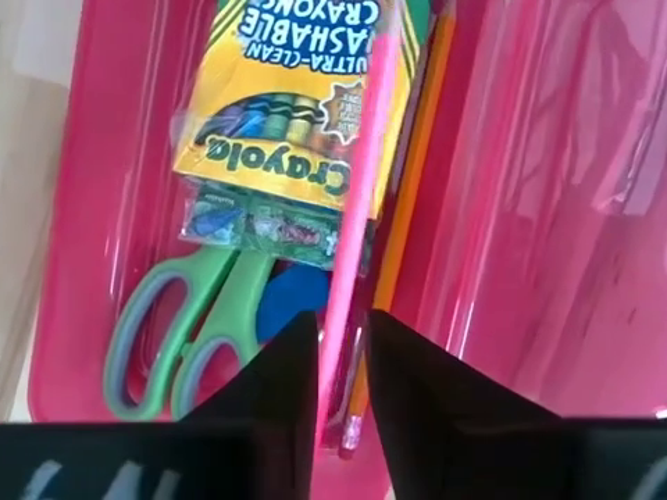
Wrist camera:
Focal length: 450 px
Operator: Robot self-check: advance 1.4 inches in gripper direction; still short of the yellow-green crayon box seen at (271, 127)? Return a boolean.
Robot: True
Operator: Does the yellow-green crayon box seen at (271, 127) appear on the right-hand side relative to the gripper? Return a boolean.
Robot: False
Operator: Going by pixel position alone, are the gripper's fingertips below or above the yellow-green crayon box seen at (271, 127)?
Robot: Below
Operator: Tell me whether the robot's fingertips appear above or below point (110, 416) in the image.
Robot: Above
